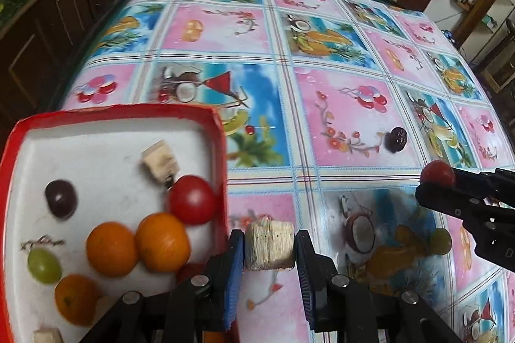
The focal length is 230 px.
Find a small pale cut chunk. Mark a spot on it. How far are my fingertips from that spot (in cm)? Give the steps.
Where the fingertips would meet: pixel (269, 237), depth: about 13.1 cm
Small pale cut chunk: pixel (269, 240), depth: about 10.3 cm
Forward = object depth - fingertip depth = 10.3 - 13.1 = -2.8 cm
Right of the fingertips: about 0.0 cm
Down from the fingertips: about -0.6 cm
Distance = sqrt(forward^2 + right^2 + down^2) = sqrt((-2.8)^2 + 0.0^2 + (-0.6)^2) = 2.9 cm
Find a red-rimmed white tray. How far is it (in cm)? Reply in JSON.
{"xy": [92, 148], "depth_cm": 14.8}
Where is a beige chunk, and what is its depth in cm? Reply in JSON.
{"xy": [158, 157], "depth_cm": 13.7}
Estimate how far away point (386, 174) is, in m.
0.198
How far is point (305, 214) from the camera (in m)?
0.168
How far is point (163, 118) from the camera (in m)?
0.159
